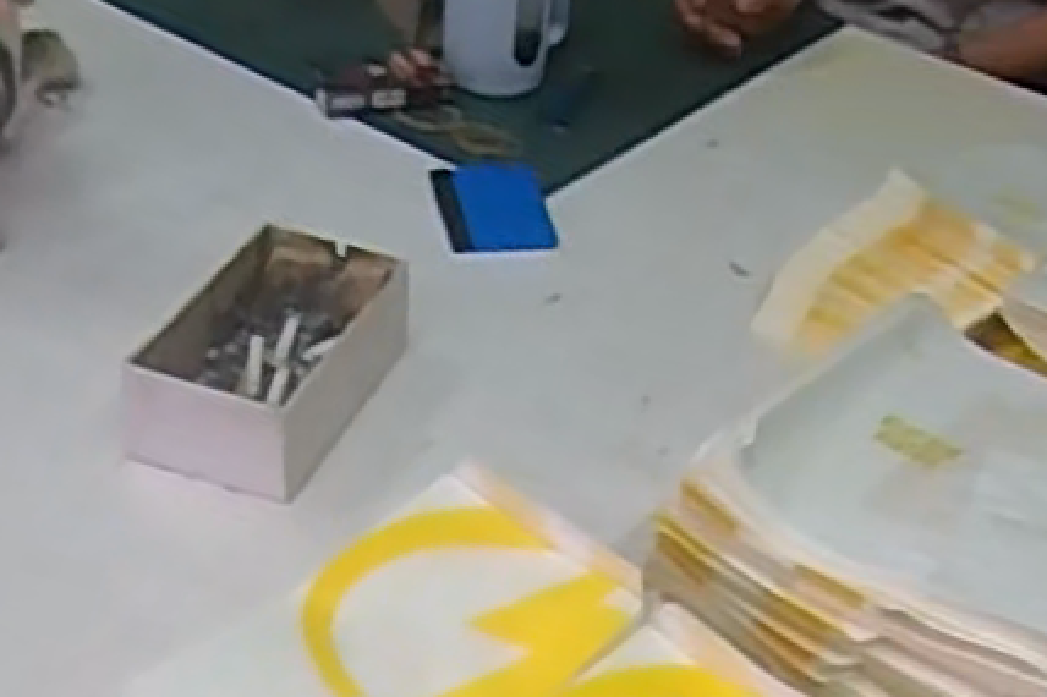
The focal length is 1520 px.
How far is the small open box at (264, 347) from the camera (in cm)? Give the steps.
Opposite edges: (354, 245), (182, 475)
Real span: about 15.4 cm
Apparent span = sqrt((354 - 182)^2 + (475 - 245)^2) = 287 px
Distance from the camera = focal length * real span / apparent span = 1520 * 15.4 / 287 = 81.6 cm
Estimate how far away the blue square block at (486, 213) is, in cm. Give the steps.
Opposite edges: (437, 208), (547, 208)
Real span: about 7.3 cm
Apparent span = 547 - 437 = 110 px
Distance from the camera = focal length * real span / apparent span = 1520 * 7.3 / 110 = 100.9 cm
